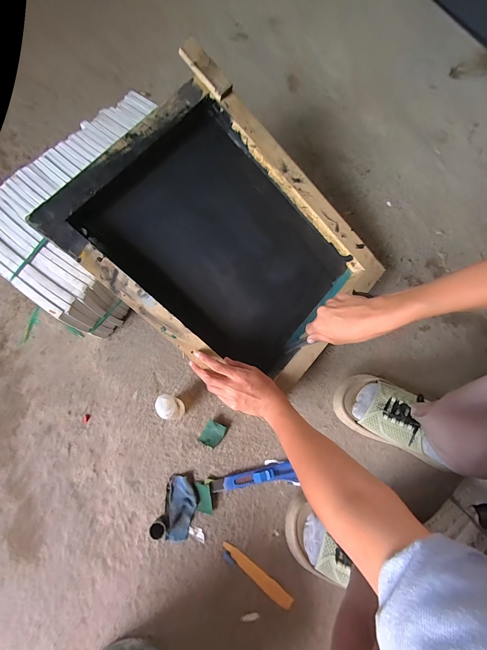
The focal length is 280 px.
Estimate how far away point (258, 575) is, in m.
0.426
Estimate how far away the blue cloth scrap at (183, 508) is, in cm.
45.8
